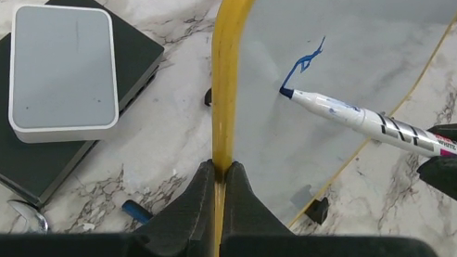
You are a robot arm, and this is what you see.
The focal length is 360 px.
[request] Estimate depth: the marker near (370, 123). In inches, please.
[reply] About 5.5 inches
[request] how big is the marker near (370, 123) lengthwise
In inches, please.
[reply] About 3.0 inches
